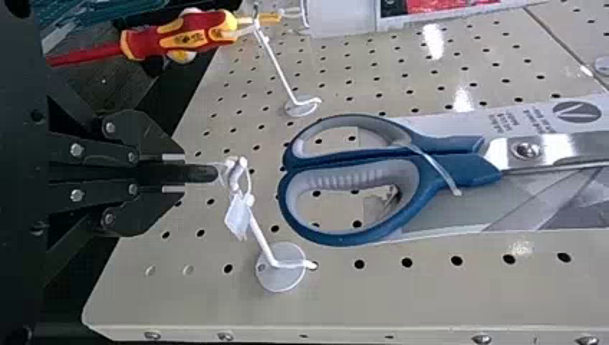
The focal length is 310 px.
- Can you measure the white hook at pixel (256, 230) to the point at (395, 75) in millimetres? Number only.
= 236
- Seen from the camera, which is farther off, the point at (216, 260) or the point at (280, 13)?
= point at (280, 13)
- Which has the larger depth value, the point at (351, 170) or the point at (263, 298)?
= point at (263, 298)
